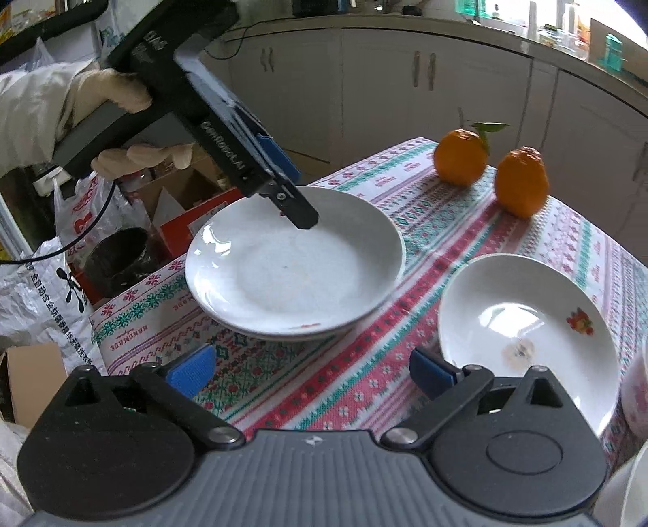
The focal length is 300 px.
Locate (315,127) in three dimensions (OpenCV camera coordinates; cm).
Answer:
(0.9, -72.8, 133.6)

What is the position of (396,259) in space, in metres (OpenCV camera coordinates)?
(0.064, -0.014, 0.228)

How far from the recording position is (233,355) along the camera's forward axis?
21.8 cm

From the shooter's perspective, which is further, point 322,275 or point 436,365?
point 322,275

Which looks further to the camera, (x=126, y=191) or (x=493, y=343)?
(x=126, y=191)

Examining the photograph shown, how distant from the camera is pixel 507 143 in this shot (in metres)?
0.775

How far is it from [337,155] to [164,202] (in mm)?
834

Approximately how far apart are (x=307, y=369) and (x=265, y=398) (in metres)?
0.037

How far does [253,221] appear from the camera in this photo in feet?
0.975

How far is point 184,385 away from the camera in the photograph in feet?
0.316

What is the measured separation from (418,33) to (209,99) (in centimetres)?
102.5

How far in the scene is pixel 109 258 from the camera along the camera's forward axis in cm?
84.6

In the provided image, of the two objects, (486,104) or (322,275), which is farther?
(486,104)

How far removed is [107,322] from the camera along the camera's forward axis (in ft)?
0.779

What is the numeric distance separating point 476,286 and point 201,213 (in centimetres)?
72.6

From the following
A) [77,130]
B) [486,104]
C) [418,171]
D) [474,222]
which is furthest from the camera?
[486,104]

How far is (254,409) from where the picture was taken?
18.7 centimetres

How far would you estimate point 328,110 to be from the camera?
1218 millimetres

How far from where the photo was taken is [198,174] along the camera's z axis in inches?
38.84

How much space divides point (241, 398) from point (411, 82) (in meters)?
1.124

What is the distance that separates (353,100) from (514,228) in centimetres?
104.4

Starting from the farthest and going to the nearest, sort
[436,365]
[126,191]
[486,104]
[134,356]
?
[126,191] > [486,104] > [134,356] > [436,365]

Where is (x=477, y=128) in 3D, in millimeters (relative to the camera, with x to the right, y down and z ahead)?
(216, -198, 321)
